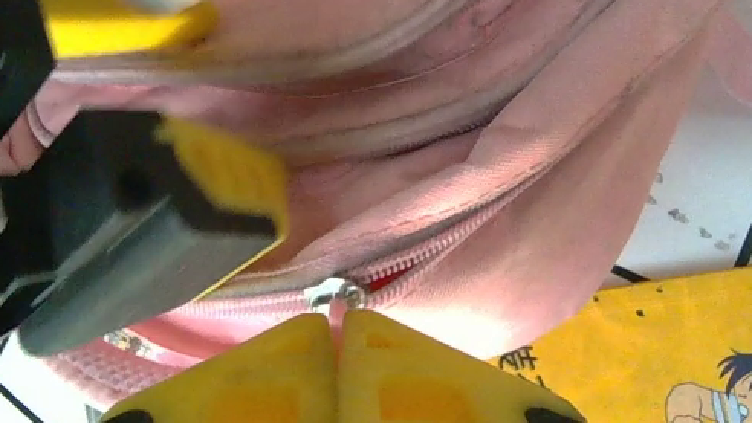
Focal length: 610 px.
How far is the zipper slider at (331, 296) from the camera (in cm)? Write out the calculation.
Actual size ≈ 1.3 cm
Edges: (308, 303), (364, 288)
Apparent size = sqrt((364 - 308)^2 + (303 - 288)^2) = 58 px
Distance = focal length * actual size / apparent size = 610 * 1.3 / 58 = 13.7 cm
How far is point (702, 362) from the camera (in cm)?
21.6
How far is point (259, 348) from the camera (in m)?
0.078
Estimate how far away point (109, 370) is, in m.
0.160
